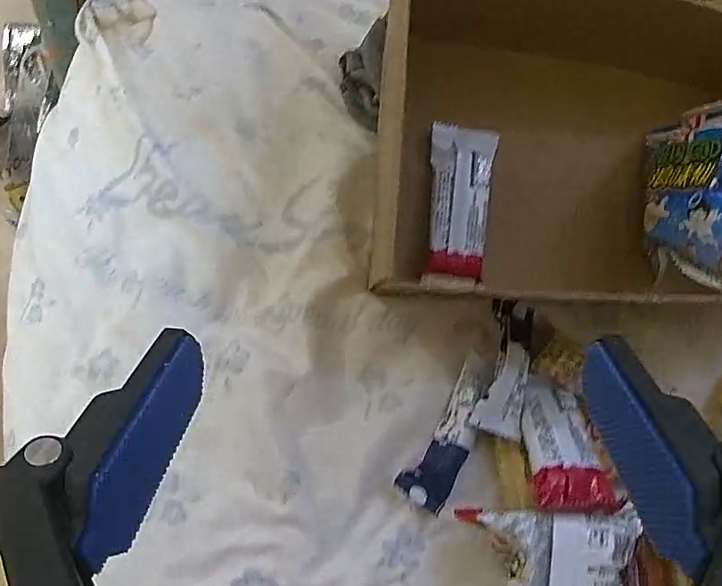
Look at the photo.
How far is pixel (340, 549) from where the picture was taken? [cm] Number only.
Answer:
25.1
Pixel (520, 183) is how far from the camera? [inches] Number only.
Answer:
13.4
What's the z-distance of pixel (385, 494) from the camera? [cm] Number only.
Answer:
26.7
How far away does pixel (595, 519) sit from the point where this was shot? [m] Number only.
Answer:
0.220
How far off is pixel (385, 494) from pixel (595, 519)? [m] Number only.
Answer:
0.103
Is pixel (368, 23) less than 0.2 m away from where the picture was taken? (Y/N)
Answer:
N
